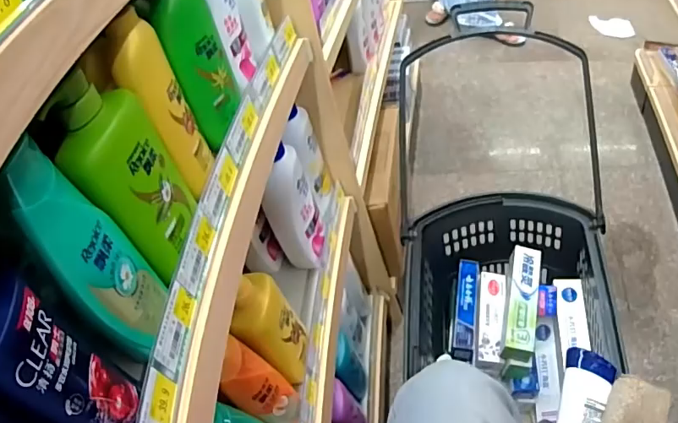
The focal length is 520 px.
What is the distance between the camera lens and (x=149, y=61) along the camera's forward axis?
423 millimetres

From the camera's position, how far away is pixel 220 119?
53.7cm

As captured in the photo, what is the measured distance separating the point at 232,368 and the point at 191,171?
0.673ft

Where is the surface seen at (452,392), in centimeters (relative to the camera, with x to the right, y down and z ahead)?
(11.7, 20.2, 54.5)

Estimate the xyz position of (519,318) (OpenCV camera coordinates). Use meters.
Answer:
(0.306, 0.188, 0.842)

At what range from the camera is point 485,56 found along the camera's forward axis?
195.4 cm

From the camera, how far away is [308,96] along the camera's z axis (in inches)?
30.86

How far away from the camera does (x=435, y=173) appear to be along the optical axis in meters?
1.579

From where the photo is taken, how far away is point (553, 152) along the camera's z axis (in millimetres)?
1557

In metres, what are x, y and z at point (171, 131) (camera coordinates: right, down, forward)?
(-0.158, -0.070, 0.457)

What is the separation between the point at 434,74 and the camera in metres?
1.927

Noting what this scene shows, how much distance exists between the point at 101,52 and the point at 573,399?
0.585 meters

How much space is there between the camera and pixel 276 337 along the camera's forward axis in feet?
2.074

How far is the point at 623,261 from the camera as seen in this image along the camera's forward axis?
1209 millimetres
